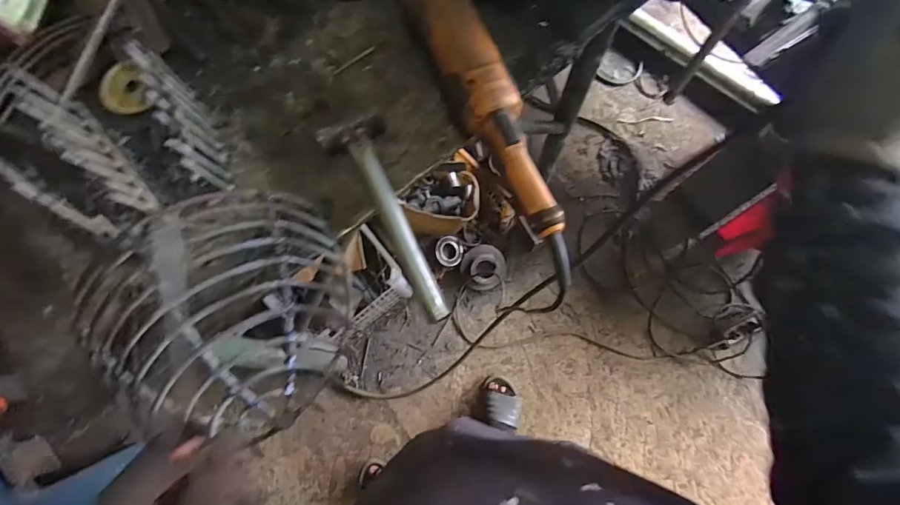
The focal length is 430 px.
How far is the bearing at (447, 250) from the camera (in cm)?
128.1
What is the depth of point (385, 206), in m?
0.435
